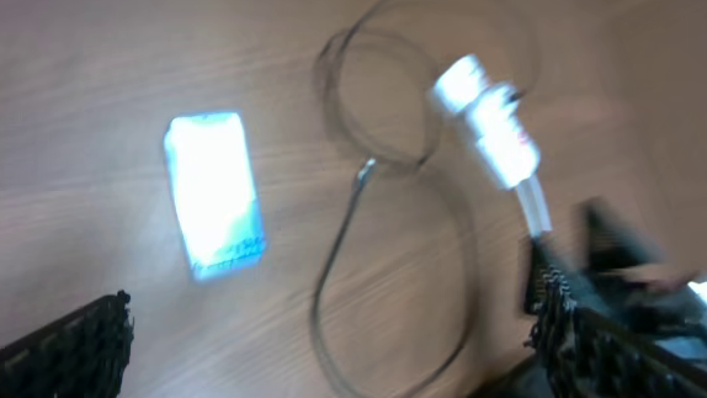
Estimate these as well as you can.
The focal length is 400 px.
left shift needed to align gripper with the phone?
yes
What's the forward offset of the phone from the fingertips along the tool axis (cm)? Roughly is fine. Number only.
30
